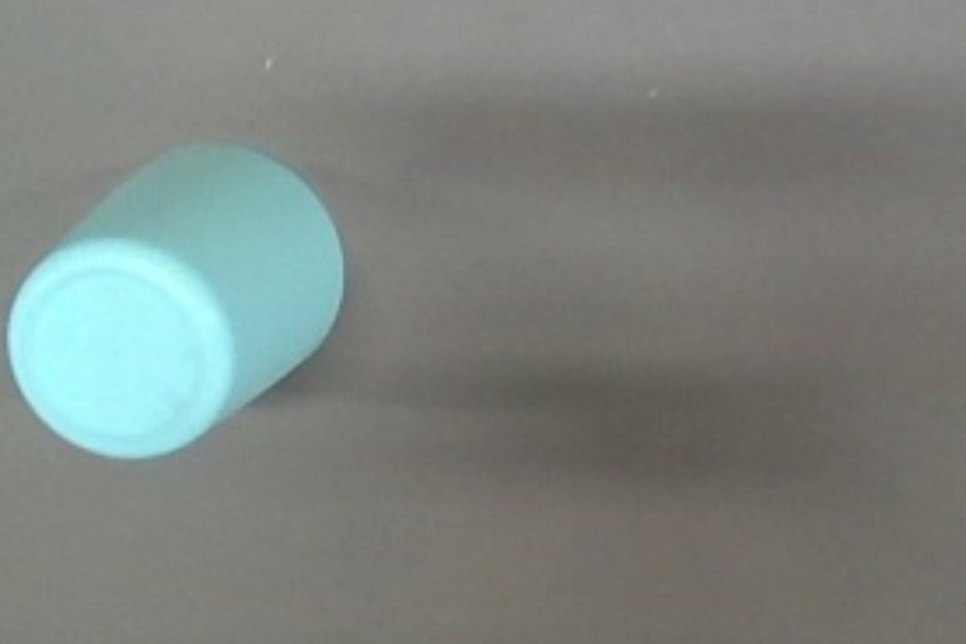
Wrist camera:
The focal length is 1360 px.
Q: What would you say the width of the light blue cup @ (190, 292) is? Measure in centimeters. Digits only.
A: 6.2
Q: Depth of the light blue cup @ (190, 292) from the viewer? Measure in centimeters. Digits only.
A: 32.1
